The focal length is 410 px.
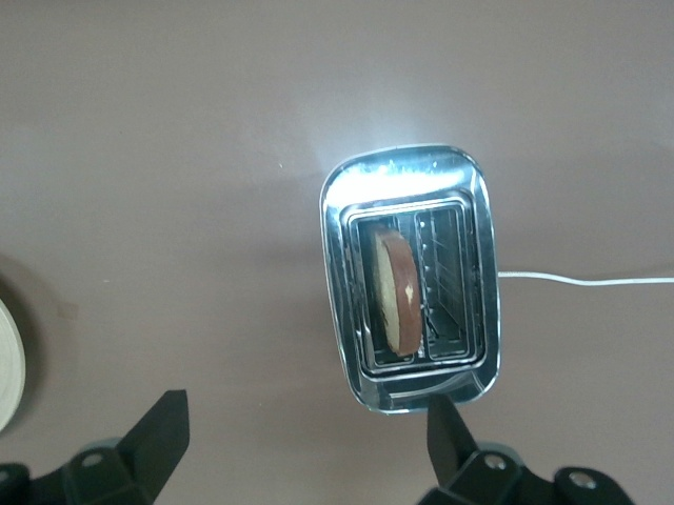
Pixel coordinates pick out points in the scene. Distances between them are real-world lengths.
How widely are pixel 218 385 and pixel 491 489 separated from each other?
0.55m

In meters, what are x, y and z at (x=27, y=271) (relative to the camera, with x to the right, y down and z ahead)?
(-0.436, 0.025, 0.565)

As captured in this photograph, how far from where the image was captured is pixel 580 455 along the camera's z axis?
0.59 meters

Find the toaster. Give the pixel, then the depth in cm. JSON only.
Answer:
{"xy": [447, 279], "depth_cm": 43.9}

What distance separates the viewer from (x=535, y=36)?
0.51 metres

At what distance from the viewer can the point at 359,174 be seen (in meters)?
0.36

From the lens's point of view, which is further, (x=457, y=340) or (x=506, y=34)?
(x=506, y=34)

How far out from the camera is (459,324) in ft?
1.34

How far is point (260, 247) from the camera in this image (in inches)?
21.85

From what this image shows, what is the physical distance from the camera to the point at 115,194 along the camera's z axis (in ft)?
1.79

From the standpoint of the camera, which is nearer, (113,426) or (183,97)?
(183,97)

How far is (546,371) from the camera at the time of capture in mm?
576

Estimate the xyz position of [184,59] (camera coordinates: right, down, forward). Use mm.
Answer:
(-199, -250, 519)

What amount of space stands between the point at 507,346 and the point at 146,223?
0.53 metres

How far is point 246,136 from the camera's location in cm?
53.3

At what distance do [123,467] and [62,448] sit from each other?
2.156 feet

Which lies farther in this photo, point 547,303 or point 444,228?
point 547,303

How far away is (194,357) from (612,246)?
1.963ft
